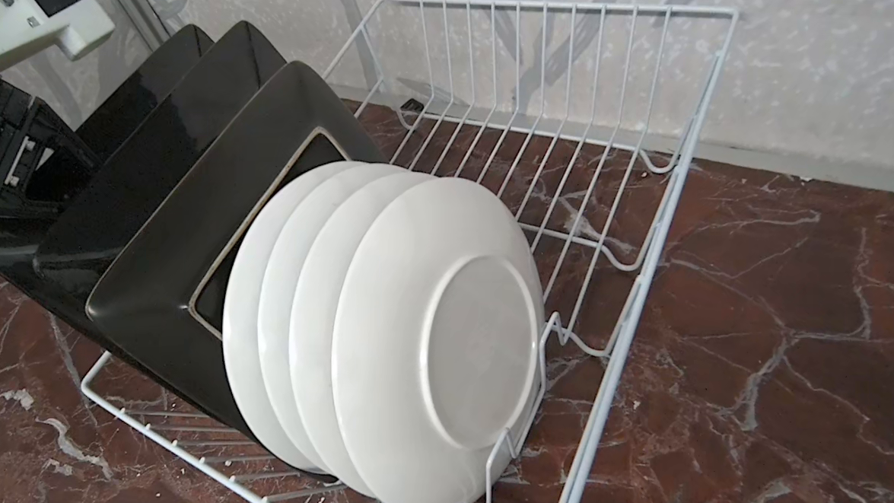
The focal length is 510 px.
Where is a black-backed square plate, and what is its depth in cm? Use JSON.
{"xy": [137, 176], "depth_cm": 31.5}
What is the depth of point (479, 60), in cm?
56.6
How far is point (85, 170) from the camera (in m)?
0.316
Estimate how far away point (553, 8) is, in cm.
48.5
